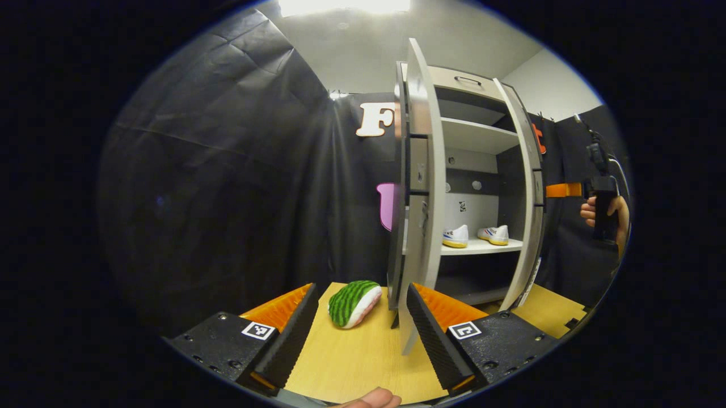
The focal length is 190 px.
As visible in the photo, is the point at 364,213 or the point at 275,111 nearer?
the point at 275,111

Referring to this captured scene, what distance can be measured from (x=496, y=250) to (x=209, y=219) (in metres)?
0.803

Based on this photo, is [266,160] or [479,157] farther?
[479,157]

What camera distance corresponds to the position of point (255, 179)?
0.491m

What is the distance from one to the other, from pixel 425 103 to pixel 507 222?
70.2cm

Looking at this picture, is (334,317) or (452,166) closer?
(334,317)

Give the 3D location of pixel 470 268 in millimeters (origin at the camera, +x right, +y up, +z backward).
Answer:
(493, -325, -672)

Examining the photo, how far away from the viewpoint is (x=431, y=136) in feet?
0.736

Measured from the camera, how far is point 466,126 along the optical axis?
0.489 meters

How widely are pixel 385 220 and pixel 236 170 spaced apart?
77.3cm

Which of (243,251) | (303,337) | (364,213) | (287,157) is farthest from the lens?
(364,213)

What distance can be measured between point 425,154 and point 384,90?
1221mm

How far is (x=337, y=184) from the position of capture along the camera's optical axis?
1080 millimetres

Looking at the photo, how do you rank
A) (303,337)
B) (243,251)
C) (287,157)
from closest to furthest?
(303,337)
(243,251)
(287,157)

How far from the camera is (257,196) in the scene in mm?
509

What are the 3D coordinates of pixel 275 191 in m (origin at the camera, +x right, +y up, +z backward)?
(-0.319, 0.060, -0.615)

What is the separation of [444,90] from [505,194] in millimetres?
566

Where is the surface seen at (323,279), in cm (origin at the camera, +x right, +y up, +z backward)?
(-24.5, -52.5, -103.3)

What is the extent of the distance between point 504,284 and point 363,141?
1108 millimetres

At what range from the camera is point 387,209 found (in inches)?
38.51

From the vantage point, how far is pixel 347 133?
1.085 metres

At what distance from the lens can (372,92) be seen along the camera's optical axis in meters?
1.099

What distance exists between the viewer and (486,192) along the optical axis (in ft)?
2.282
